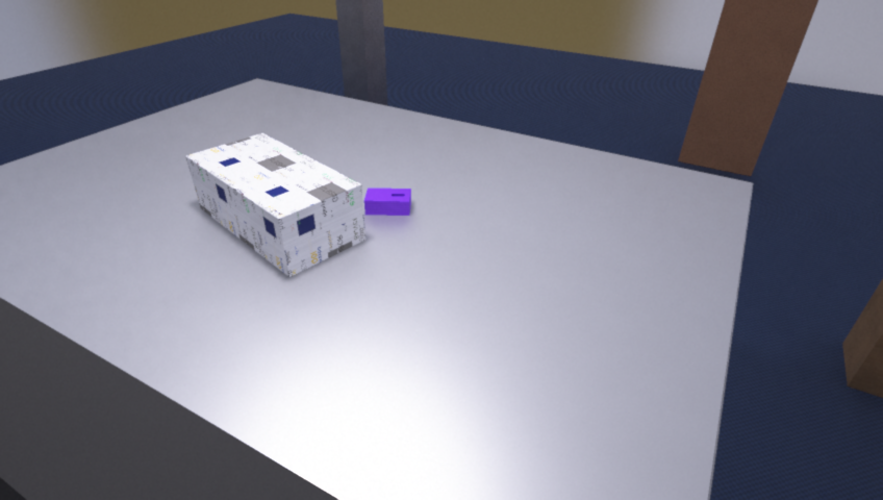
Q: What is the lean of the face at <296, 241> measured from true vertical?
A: 0°.
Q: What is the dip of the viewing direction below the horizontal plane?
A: 34°.
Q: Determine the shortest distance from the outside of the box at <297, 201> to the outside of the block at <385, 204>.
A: 42 millimeters.
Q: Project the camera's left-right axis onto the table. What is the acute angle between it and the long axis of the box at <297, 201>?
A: 44°.
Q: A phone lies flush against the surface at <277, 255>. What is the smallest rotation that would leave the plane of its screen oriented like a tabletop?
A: 90°.
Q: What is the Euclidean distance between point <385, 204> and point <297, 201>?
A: 162 millimeters.
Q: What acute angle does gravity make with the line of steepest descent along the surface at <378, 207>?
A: 0°.
